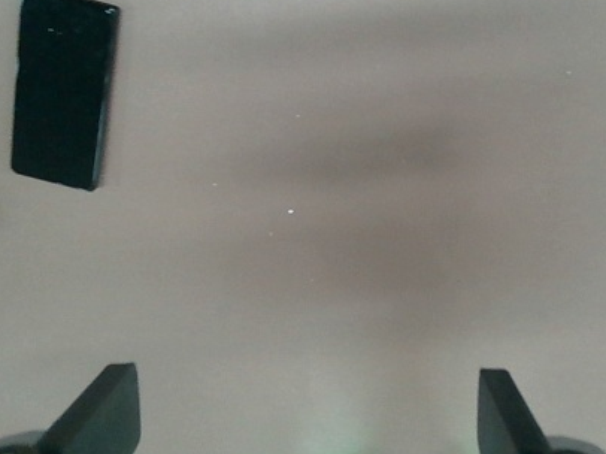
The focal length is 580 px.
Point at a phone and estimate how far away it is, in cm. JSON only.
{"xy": [69, 33], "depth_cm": 43.8}
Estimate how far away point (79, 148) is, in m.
0.474
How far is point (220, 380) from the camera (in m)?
0.584
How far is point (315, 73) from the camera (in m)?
0.461
